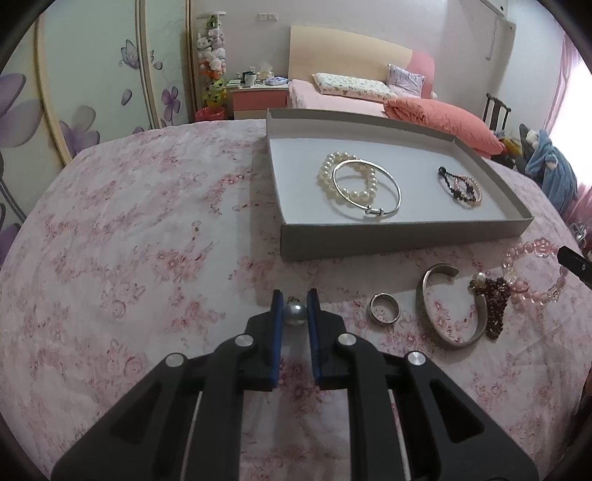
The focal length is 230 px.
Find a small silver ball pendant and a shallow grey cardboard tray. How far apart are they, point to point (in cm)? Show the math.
Small silver ball pendant: pixel (295, 311), depth: about 11.8 cm
Shallow grey cardboard tray: pixel (300, 241), depth: about 13.3 cm
Difference across the image: about 3.8 cm
Depth difference = 13.3 - 11.8 = 1.5 cm
Total distance = sqrt(difference across the image^2 + depth difference^2) = sqrt(3.8^2 + 1.5^2) = 4.1 cm
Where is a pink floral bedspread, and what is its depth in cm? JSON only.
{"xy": [148, 251], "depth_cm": 14.6}
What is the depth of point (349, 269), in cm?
15.0
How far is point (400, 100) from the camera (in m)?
1.108
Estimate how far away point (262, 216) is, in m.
0.175
